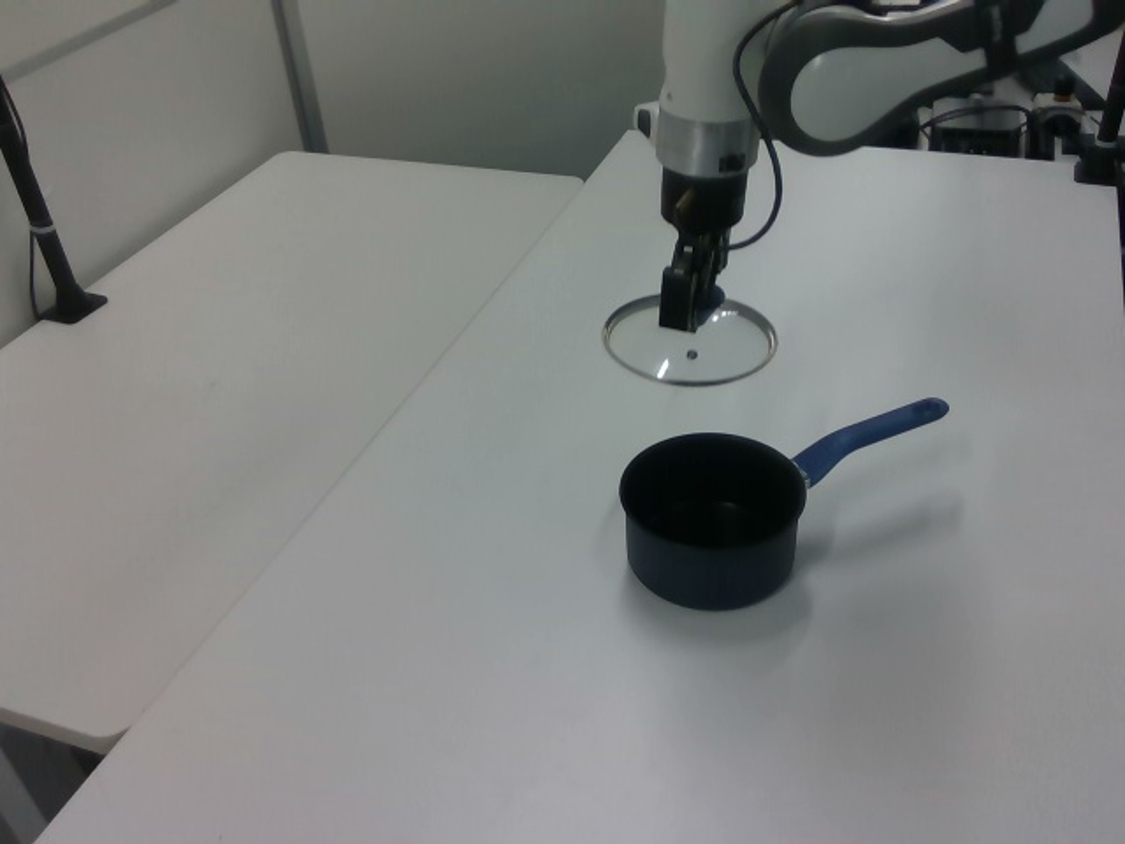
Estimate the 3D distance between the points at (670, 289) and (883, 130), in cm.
23.3
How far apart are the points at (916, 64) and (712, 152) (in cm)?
18.4
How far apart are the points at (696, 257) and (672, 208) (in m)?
0.05
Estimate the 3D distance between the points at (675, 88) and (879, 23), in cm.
17.6
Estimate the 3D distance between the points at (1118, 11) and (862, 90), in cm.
17.7
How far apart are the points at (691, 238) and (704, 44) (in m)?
0.17
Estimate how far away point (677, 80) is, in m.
0.86
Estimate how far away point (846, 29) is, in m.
0.74
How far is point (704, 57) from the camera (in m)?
0.83
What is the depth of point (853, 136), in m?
0.77
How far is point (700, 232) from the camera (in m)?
0.93
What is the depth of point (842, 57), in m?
0.74
